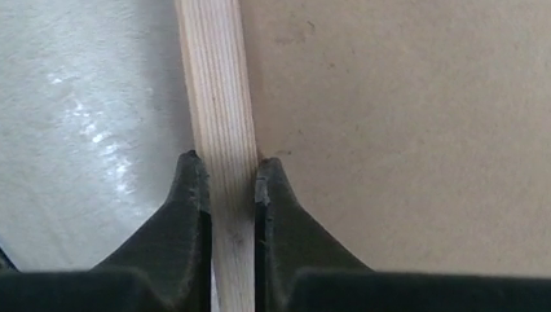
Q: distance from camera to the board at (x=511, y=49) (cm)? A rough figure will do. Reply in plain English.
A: The board at (x=511, y=49) lies at roughly 16 cm from the camera.
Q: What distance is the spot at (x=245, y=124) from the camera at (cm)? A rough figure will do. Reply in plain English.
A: Along the camera's viewing axis, the spot at (x=245, y=124) is 14 cm out.
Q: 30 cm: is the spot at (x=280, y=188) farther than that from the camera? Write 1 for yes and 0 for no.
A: 0
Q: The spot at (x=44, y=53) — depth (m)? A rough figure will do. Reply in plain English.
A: The spot at (x=44, y=53) has a depth from the camera of 0.15 m.
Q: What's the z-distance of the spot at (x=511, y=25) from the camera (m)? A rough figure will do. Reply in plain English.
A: The spot at (x=511, y=25) is at a depth of 0.16 m.
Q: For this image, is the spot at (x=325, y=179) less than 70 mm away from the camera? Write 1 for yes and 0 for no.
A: 0
